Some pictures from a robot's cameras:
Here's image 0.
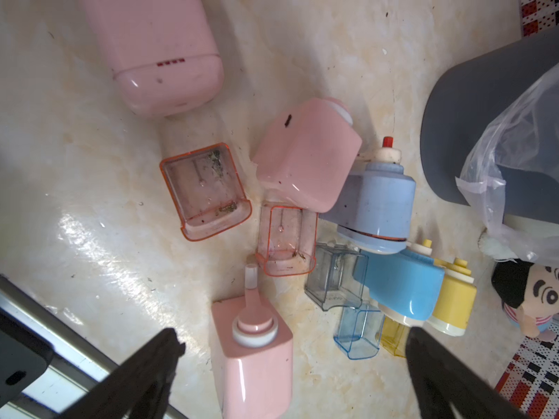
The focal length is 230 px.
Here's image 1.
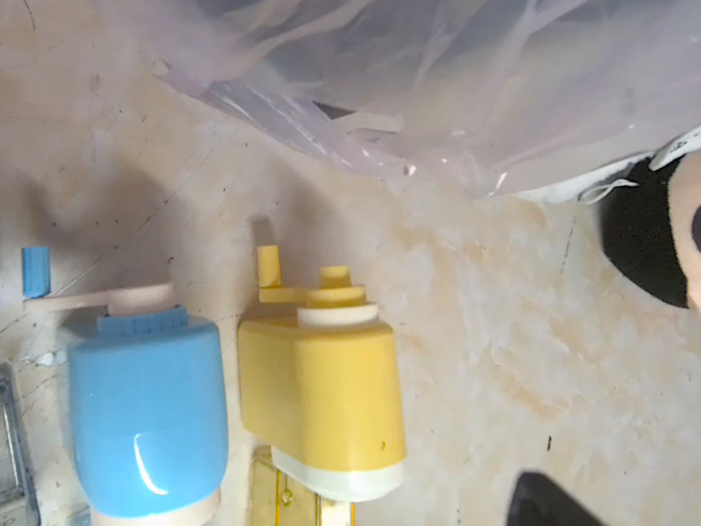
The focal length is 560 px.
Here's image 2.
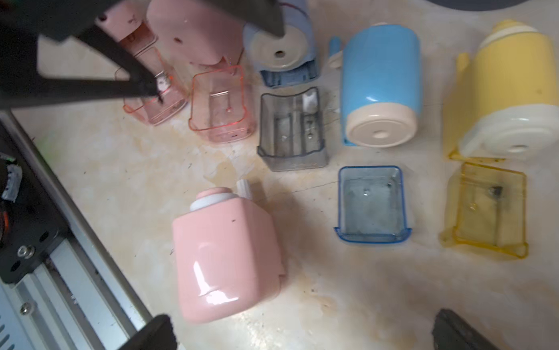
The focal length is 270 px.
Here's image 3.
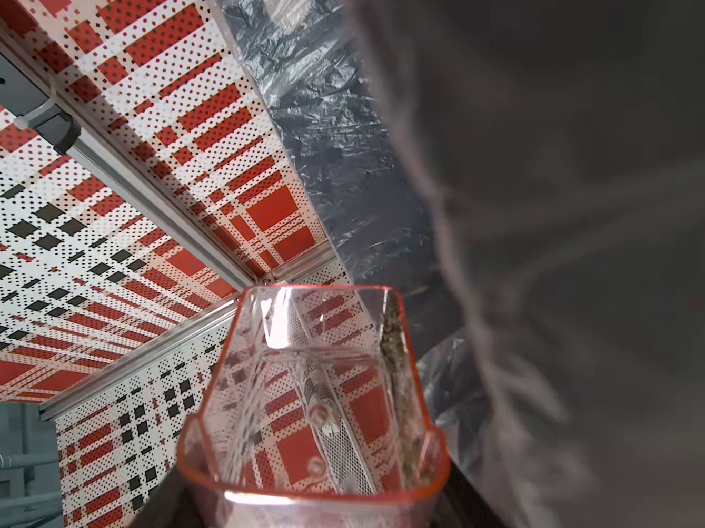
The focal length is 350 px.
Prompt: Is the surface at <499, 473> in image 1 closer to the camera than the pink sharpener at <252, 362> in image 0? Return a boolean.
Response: False

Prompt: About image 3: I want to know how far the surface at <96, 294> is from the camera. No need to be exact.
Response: 49 cm

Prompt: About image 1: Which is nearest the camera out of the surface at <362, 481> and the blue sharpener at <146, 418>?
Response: The blue sharpener at <146, 418>

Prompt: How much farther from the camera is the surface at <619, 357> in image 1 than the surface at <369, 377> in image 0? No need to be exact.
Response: 12 cm

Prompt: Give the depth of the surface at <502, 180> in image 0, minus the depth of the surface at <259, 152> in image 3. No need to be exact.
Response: -24 cm

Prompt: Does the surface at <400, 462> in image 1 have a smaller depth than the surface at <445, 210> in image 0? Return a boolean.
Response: True

